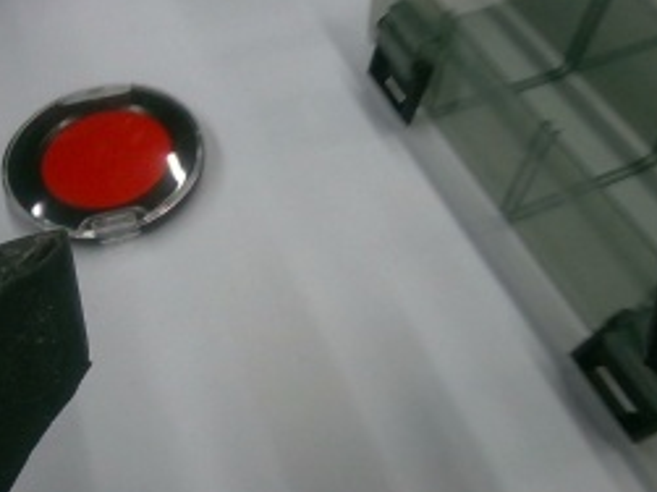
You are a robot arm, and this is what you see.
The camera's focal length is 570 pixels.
Query: What's the distance from my viewpoint to point (422, 354)? Tell me briefly.
Result: The depth is 6.0 inches.
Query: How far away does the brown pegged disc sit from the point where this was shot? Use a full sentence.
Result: The camera can't see the brown pegged disc from here.
Query: Point (273, 163) and point (257, 472): distance? Tell me briefly.
Result: I'd say 3.8 inches.
Query: What's the distance to the red disc from the camera position? Tell me briefly.
Result: Depth: 7.0 inches.
